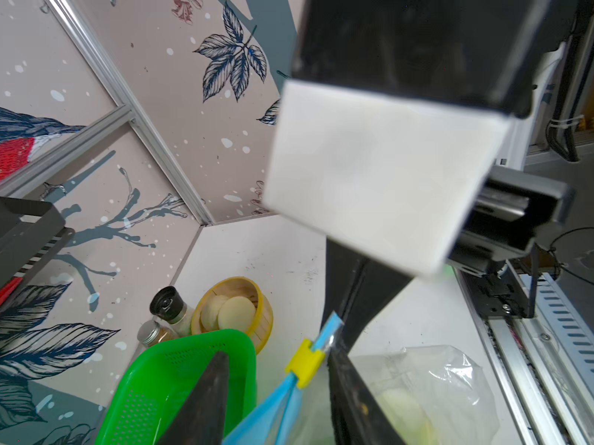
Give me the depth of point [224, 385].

8 centimeters

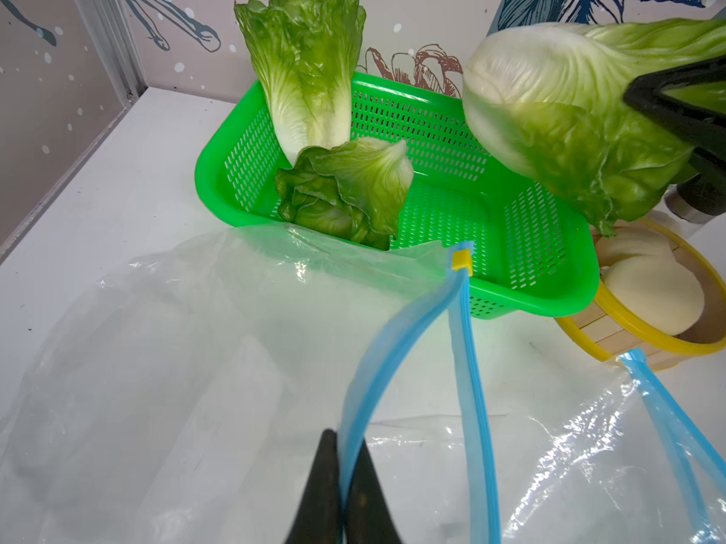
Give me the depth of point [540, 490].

28 centimeters

